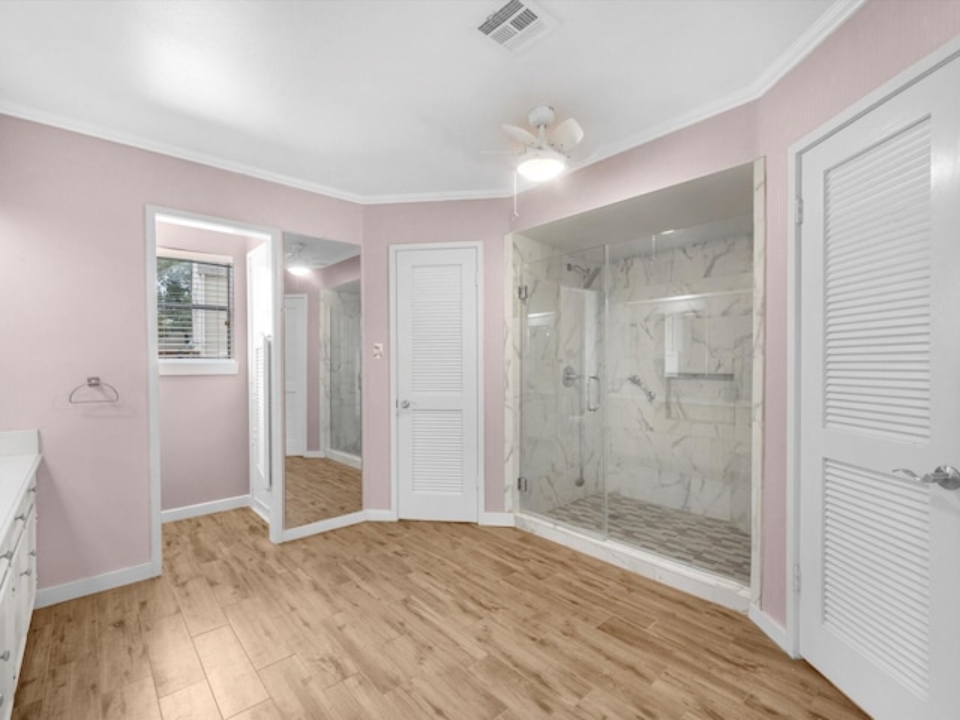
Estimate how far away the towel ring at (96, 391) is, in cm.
249.1
